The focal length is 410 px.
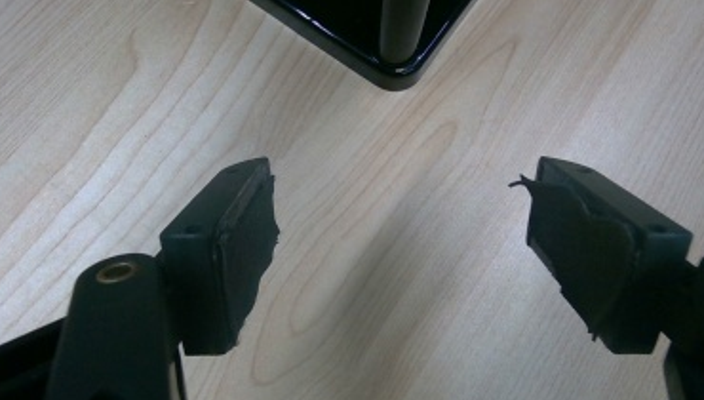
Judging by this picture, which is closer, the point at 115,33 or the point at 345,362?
the point at 345,362

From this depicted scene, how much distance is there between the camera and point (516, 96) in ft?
0.569

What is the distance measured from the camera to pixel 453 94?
174mm

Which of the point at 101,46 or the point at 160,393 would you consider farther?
the point at 101,46

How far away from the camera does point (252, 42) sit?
17.8 cm

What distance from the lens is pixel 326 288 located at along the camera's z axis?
0.159 meters

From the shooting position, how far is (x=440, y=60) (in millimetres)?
177

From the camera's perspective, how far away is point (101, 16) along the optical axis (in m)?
0.181

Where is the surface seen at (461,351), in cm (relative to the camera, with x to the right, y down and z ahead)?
(4.1, 5.7, 15.4)

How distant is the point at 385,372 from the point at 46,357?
113 millimetres

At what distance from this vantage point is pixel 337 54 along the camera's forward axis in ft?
0.566

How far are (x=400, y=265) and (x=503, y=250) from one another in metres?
0.041

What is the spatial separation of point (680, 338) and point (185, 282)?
0.283 feet

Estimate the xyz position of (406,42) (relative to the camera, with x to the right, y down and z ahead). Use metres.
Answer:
(0.020, -0.057, 0.149)

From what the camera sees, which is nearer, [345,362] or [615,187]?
[615,187]

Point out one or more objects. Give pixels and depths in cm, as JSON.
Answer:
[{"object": "bench", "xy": [398, 178], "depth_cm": 16.7}]

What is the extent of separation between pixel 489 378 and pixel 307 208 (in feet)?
0.310

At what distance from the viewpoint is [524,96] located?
0.173 meters
